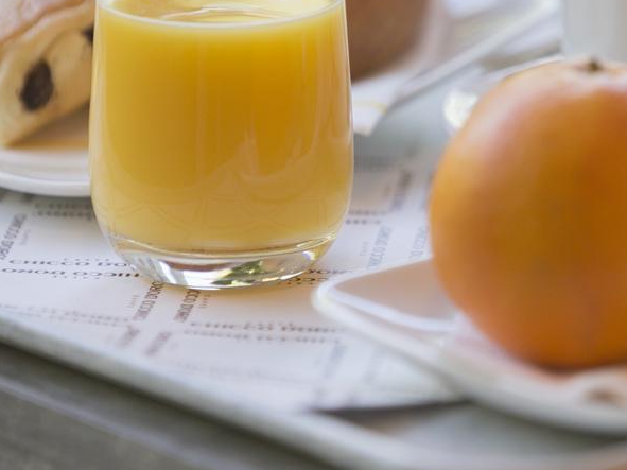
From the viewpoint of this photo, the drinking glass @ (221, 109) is 64.7cm away.
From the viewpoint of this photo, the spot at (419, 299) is 61.9cm away.
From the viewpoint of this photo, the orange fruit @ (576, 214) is 57.2cm away.
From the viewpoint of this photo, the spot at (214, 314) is 64.9cm away.
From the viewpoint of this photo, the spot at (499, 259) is 57.9cm away.
